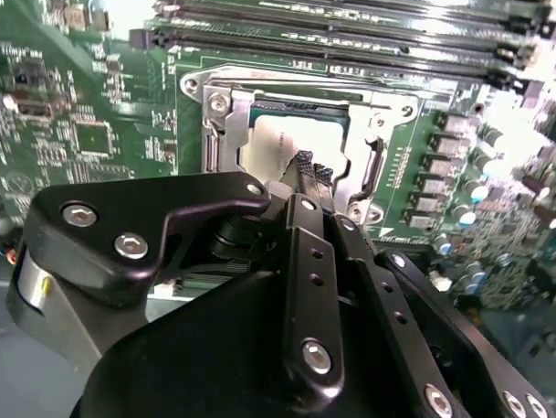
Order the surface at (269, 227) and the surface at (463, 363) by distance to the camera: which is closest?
the surface at (463, 363)
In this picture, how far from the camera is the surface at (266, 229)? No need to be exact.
11 cm
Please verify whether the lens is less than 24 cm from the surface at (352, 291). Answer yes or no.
yes
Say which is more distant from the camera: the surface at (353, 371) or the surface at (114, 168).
the surface at (114, 168)
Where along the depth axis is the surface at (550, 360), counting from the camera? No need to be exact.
18 cm
